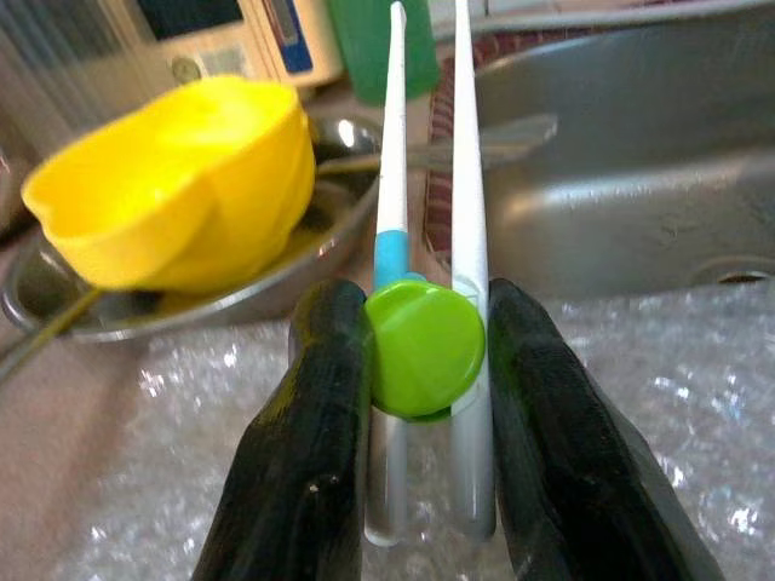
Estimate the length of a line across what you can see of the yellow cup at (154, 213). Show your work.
Actual size ≈ 9.1 cm
Endpoints: (68, 259), (308, 132)
Size in pixels = √((308 − 68)² + (259 − 132)²) = 272 px
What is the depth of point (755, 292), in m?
0.12
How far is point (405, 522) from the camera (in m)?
0.09
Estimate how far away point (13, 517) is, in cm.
14.1
